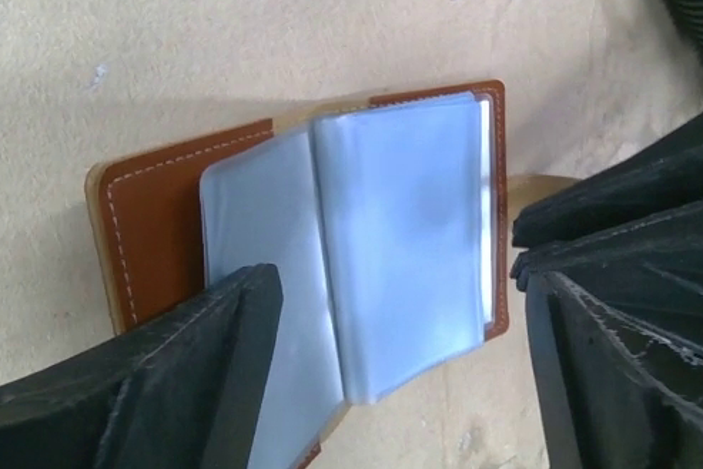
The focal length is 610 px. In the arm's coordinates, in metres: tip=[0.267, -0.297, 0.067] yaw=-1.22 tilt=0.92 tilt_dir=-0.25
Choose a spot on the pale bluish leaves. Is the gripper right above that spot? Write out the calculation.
Pale bluish leaves: at (398, 218)
Where the gripper would land: (316, 245)
Error right in the picture ≈ 0.032 m
Error up in the picture ≈ 0.004 m
Picture right, in the arm's axes = (cos(yaw), sin(yaw)) = (cos(-1.22), sin(-1.22)) = (0.344, -0.939)
Picture up, in the arm's axes = (-sin(yaw), cos(yaw)) = (0.939, 0.344)
Move = error right * picture right + error up * picture up = 0.032 * (0.344, -0.939) + 0.004 * (0.939, 0.344) = (0.015, -0.029) m
New position = tip + move = (0.267, -0.297) + (0.015, -0.029) = (0.282, -0.326) m
Distance to move = sqrt(0.015^2 + (-0.029)^2) = 0.033 m
Lined up (within 0.02 m)? 0.033 >= 0.02, so no
